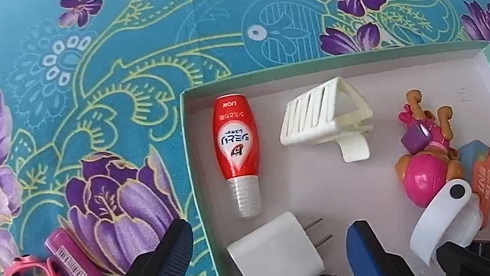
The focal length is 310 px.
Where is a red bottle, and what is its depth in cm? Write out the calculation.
Pixel: (233, 136)
Endpoints: (230, 94), (245, 218)
Span in pixels = sqrt((245 - 230)^2 + (218 - 94)^2) = 125 px
Actual span: about 7.5 cm
Distance = focal length * actual span / span in pixels = 310 * 7.5 / 125 = 18.6 cm
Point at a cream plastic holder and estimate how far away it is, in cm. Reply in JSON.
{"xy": [325, 115], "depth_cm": 16.7}
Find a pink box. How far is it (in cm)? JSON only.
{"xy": [72, 256], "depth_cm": 15.6}
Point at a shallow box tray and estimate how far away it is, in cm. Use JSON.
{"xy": [322, 186], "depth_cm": 19.8}
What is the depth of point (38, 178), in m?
0.173
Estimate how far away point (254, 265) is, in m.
0.154
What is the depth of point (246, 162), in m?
0.177
